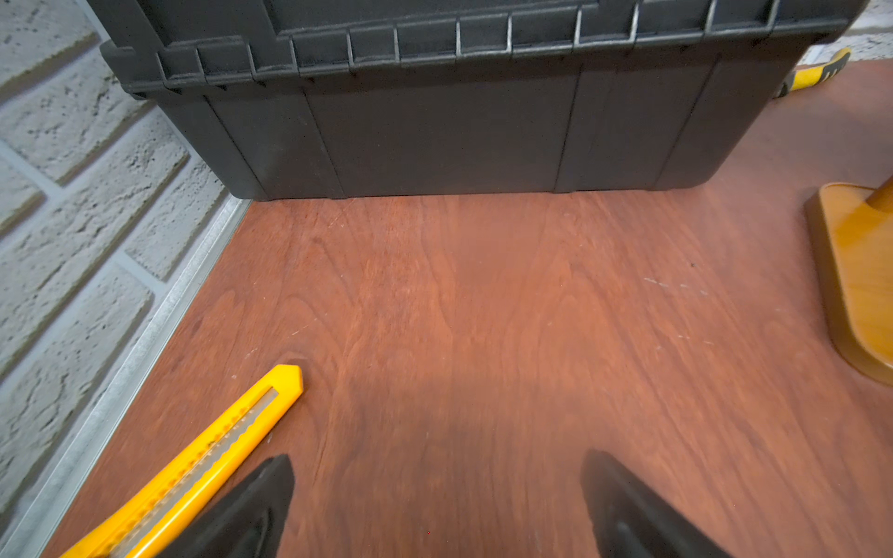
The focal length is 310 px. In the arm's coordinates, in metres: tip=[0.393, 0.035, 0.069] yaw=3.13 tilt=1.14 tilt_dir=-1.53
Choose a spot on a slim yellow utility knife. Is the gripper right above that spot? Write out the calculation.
Slim yellow utility knife: at (153, 518)
Where the gripper would land: (456, 494)
Error right in the picture ≈ -0.135 m
Error up in the picture ≈ -0.009 m
Picture right, in the arm's axes = (cos(yaw), sin(yaw)) = (cos(3.13), sin(3.13)) = (-1.000, 0.012)
Picture up, in the arm's axes = (-sin(yaw), cos(yaw)) = (-0.012, -1.000)
Move = error right × picture right + error up × picture up = -0.135 × (-1.000, 0.012) + (-0.009) × (-0.012, -1.000) = (0.135, 0.007) m
Target = tip + move = (0.393, 0.035) + (0.135, 0.007) = (0.528, 0.042) m
Distance to move = √(0.135² + 0.007²) = 0.135 m
Lined up (within 0.02 m)? 0.135 ≥ 0.02, so no
